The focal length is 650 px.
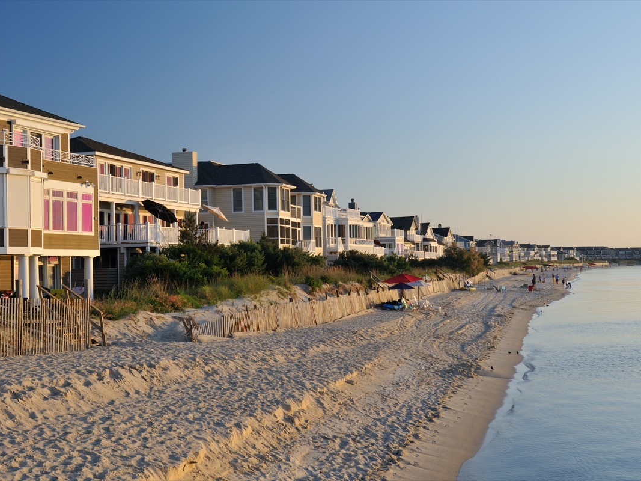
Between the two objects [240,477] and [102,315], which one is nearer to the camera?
[240,477]

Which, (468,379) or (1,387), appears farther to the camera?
(468,379)

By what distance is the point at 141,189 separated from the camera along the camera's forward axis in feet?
110

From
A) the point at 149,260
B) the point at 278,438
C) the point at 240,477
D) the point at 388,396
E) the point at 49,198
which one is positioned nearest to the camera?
the point at 240,477

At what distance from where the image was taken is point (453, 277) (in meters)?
62.7

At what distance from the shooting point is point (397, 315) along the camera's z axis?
3211 cm

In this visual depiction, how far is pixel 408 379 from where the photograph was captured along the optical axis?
17852 mm

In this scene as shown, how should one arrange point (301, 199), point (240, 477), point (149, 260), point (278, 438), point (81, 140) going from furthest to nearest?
1. point (301, 199)
2. point (81, 140)
3. point (149, 260)
4. point (278, 438)
5. point (240, 477)

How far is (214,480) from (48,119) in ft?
61.8

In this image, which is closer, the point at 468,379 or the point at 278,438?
the point at 278,438

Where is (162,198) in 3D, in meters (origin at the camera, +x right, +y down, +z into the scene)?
(-8.49, -2.24, 34.85)

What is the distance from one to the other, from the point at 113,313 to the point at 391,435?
989cm

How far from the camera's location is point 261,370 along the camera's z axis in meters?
15.7

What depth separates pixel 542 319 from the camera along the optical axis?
4042cm

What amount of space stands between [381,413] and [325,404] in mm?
1226

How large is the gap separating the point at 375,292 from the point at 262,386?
22.2 metres

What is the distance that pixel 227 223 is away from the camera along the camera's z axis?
45.9m

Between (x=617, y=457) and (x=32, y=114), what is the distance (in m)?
21.1

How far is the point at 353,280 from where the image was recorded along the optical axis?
39132mm

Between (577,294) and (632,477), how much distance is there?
6022 centimetres

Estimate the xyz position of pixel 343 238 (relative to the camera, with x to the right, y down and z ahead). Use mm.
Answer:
(2141, -191, 59351)

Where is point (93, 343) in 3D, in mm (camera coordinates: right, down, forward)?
(-5811, 2637, 16591)

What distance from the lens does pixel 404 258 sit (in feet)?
214
